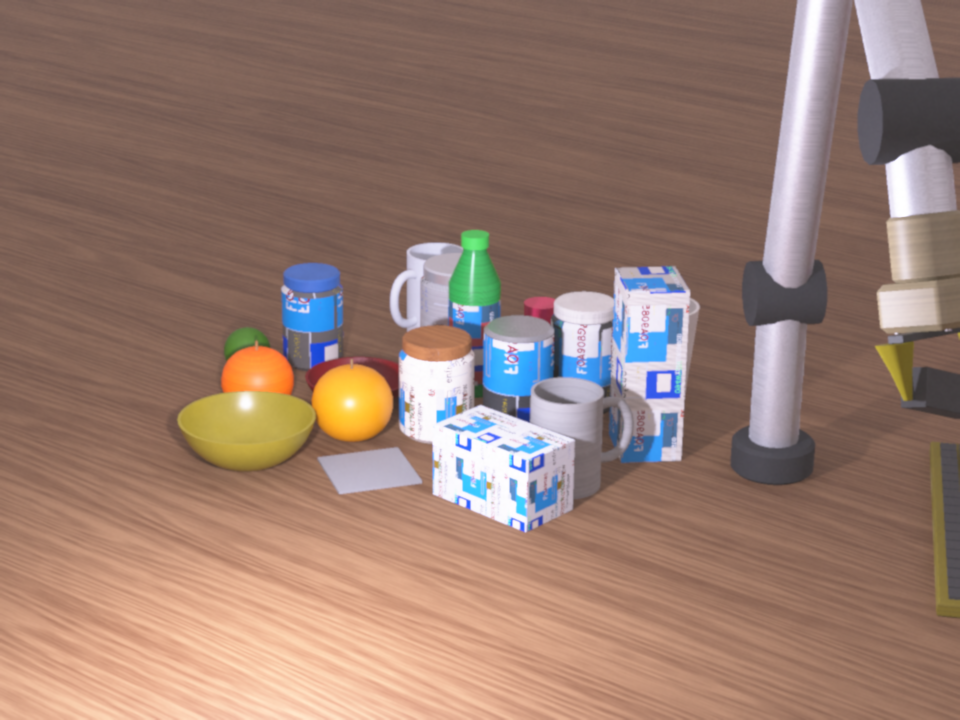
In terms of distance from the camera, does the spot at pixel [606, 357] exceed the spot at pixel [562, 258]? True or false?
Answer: False
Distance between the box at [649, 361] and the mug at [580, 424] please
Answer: About 0.4 feet
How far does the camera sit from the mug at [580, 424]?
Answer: About 6.4 feet
